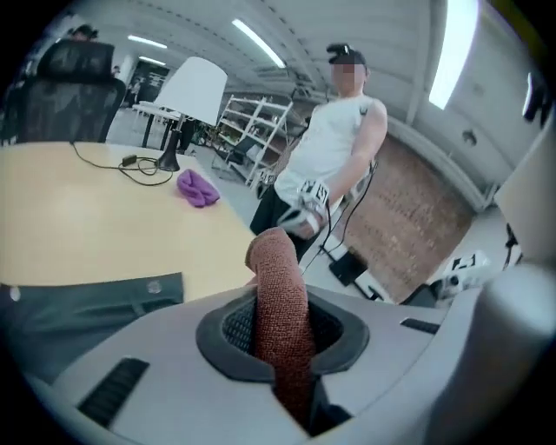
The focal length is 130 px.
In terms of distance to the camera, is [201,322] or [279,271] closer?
[201,322]

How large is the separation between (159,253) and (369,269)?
2796 mm

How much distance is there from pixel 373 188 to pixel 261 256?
8.514 ft

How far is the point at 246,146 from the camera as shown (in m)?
2.490

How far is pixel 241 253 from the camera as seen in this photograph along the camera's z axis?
302 millimetres

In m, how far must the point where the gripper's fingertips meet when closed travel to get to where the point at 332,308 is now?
0.053

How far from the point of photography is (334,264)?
202.5 cm

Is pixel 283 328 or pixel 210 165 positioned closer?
pixel 283 328

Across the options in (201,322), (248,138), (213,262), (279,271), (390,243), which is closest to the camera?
(201,322)

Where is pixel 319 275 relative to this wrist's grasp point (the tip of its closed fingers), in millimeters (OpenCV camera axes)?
(607, 789, 1715)

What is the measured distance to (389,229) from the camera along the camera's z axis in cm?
186.0

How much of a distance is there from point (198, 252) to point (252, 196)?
2512mm

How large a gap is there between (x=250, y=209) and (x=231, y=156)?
1276 mm

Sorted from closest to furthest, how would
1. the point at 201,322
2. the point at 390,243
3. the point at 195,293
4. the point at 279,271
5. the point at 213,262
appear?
the point at 201,322 < the point at 279,271 < the point at 195,293 < the point at 213,262 < the point at 390,243

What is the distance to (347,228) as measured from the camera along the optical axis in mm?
2273

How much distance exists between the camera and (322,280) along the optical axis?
1.777m

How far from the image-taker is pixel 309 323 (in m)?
0.066

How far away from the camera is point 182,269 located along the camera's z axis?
7.41 inches

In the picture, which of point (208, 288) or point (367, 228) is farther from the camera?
point (367, 228)

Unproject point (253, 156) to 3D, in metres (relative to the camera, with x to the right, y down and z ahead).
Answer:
(-0.568, -1.444, 2.825)

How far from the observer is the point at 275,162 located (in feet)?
9.777

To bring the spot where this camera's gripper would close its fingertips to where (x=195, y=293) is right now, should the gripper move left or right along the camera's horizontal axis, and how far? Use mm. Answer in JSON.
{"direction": "left", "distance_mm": 138}

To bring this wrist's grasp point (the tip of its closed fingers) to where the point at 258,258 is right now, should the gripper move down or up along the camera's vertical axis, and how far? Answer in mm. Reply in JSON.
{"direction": "up", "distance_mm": 23}

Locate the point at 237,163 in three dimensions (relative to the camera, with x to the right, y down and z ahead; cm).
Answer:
(-86.9, -120.3, 264.0)

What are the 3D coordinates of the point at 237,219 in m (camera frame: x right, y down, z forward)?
(-0.126, -0.001, 0.400)

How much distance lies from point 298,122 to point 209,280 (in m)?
3.393

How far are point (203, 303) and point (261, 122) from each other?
3471 mm
